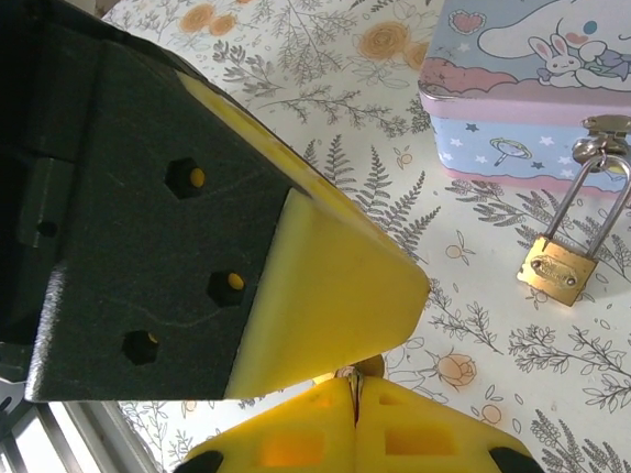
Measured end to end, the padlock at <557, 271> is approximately 72 mm.
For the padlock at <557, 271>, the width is 24 mm.
